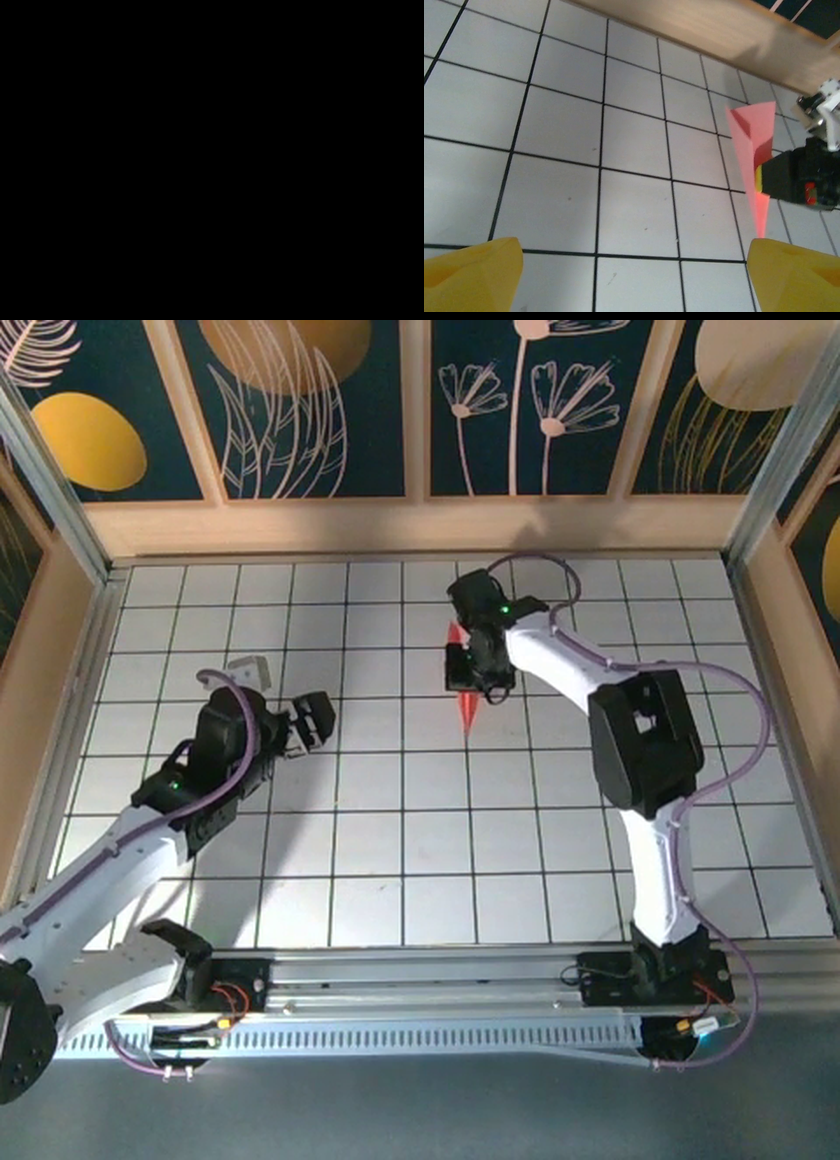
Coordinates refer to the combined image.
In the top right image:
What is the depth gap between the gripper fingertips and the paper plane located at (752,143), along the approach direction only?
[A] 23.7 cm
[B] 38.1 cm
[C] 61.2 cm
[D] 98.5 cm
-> [A]
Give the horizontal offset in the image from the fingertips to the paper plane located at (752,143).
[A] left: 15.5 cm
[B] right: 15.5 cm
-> [B]
